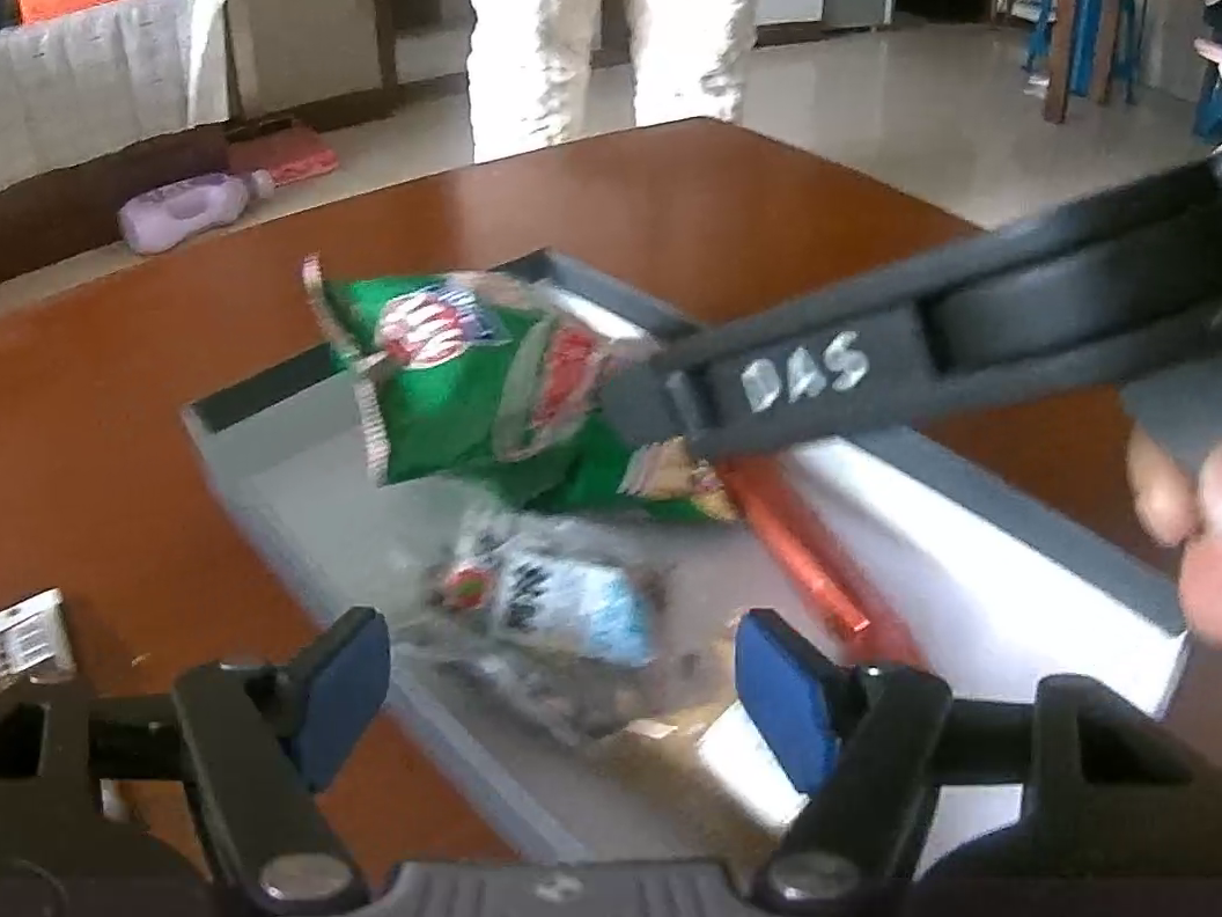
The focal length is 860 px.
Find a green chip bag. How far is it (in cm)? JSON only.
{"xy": [478, 380], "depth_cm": 23.1}
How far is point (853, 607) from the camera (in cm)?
22.2
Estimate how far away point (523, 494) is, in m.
0.247
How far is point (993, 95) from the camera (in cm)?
257.8
